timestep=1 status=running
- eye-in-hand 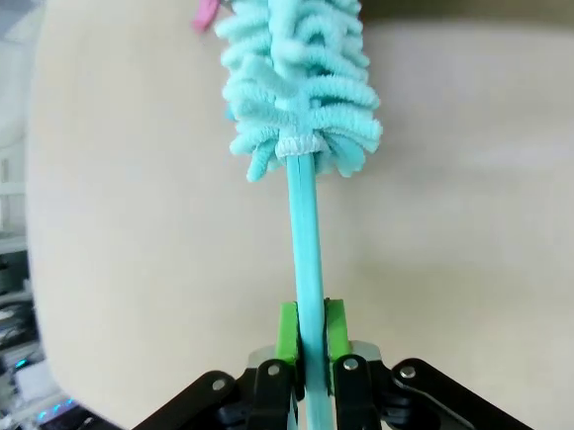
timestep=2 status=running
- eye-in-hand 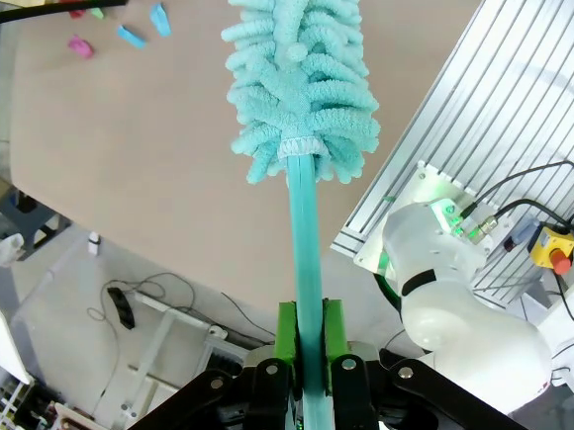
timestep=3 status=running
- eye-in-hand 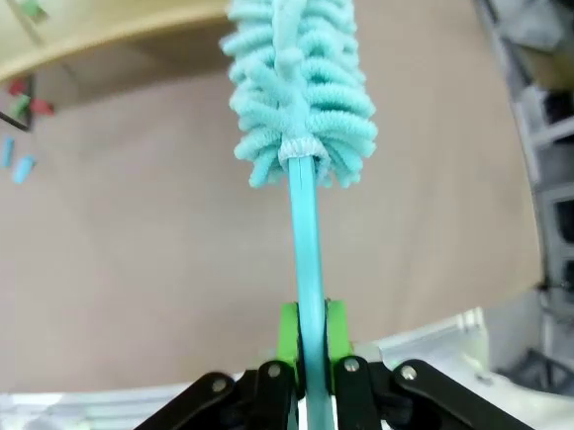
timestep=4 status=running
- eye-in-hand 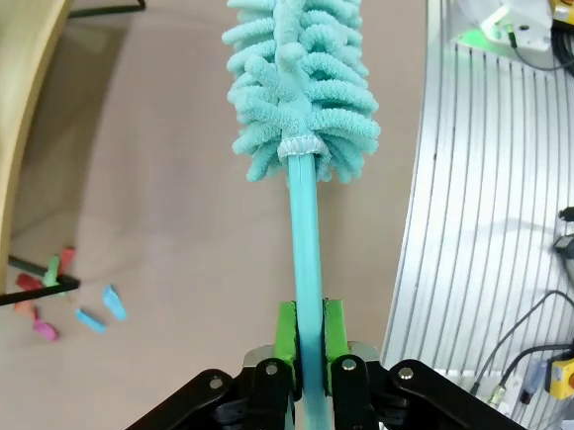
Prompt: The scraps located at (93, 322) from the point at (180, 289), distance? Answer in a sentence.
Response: Between the scraps located at (93, 322) and the point at (180, 289), the distance is 13.6 centimetres.

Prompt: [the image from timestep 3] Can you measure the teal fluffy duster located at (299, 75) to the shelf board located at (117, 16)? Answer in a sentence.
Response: Measured point to point, the teal fluffy duster located at (299, 75) and the shelf board located at (117, 16) are 29.8 centimetres apart.

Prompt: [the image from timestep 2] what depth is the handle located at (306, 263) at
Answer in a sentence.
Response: Looking through the camera, the handle located at (306, 263) is about 12.7 centimetres away.

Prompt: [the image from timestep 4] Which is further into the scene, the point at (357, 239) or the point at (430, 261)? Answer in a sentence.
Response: Of the point at (357, 239) and the point at (430, 261), the one with the larger depth is the point at (430, 261).

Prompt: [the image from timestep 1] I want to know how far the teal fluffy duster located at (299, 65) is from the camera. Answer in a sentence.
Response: From the look of it, the teal fluffy duster located at (299, 65) is 12.5 centimetres from the camera.

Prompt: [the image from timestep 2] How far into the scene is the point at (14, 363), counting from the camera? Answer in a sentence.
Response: Seen from the camera, the point at (14, 363) lies at a depth of 110.2 centimetres.

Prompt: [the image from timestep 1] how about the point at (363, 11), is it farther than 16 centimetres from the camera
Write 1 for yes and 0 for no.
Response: 1

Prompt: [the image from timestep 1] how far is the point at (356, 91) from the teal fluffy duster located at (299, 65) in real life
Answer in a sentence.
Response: A straight line from the teal fluffy duster located at (299, 65) to the point at (356, 91) would be 2.3 centimetres long.

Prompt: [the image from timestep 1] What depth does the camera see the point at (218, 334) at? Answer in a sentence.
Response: The point at (218, 334) is at a depth of 29.2 centimetres.

